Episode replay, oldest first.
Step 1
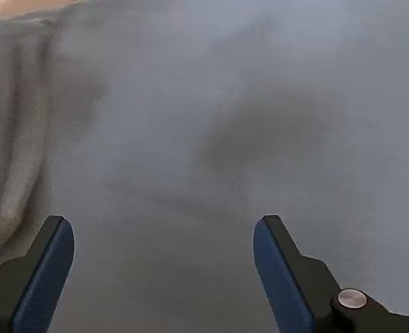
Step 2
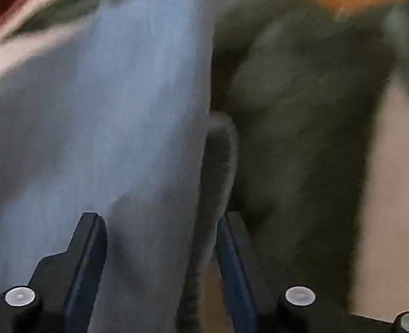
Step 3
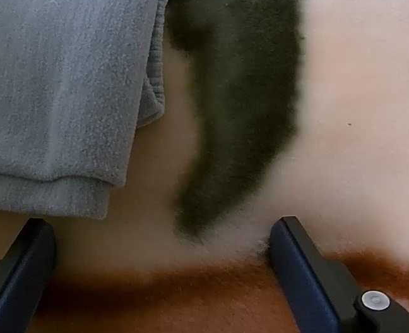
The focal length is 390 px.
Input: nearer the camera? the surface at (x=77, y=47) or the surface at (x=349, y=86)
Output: the surface at (x=77, y=47)
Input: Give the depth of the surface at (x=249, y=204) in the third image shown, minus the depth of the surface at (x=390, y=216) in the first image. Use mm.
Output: -27 mm
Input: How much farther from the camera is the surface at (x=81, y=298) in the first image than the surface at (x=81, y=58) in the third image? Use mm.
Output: 64 mm
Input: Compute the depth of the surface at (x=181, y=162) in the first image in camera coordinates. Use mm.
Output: 172 mm
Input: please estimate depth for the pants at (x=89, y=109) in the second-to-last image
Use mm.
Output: 156 mm
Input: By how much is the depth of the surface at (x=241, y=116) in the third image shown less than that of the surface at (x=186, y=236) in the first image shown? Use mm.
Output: 30 mm
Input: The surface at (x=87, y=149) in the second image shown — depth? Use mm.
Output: 147 mm
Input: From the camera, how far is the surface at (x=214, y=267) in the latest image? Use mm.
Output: 113 mm
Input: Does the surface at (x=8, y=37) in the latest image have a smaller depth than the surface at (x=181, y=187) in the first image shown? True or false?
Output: true
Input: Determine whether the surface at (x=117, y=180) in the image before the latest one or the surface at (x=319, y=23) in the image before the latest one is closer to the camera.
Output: the surface at (x=117, y=180) in the image before the latest one
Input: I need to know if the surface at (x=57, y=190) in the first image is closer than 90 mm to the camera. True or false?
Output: false
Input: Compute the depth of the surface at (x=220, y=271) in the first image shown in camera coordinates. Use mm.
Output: 156 mm
